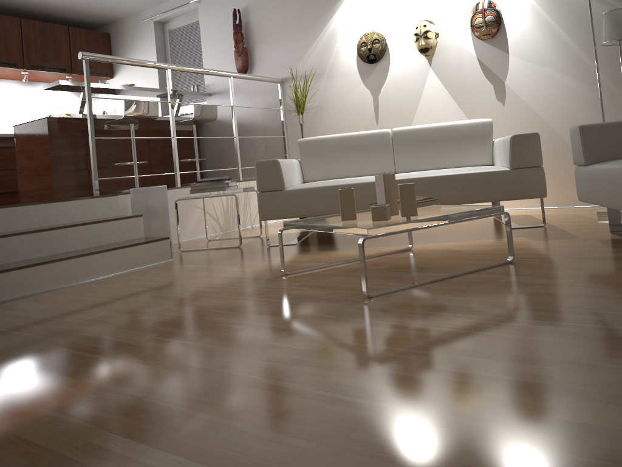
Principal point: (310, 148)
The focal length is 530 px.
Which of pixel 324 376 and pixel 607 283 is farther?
pixel 607 283

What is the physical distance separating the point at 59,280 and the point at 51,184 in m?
2.38

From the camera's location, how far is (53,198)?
4861 millimetres

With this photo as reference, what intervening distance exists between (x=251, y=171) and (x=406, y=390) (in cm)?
498

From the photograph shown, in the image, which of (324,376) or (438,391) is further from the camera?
(324,376)

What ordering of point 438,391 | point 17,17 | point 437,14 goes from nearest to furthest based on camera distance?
point 438,391, point 437,14, point 17,17

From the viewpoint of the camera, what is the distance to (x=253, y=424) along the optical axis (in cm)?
104

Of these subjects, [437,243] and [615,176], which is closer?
[615,176]

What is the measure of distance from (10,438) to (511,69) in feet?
13.6

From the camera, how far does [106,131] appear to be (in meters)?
5.38

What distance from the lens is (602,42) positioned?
11.2 feet

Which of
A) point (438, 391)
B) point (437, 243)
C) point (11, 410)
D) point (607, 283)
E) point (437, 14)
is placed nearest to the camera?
point (438, 391)

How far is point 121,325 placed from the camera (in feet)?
6.19

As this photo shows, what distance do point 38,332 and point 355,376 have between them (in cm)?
128

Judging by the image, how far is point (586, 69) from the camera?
4.03 m

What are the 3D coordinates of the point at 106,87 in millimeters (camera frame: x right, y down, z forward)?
(-2009, -593, 5229)

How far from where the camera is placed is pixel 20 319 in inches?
84.1

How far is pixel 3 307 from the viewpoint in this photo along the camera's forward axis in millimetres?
2399

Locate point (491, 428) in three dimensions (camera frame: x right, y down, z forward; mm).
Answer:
(318, 492, 936)

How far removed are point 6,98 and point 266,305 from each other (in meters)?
6.29

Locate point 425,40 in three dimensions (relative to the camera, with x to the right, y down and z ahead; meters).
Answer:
(1.00, -0.94, 4.66)

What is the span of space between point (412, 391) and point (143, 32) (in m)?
6.77

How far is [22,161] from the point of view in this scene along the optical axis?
5.16 meters
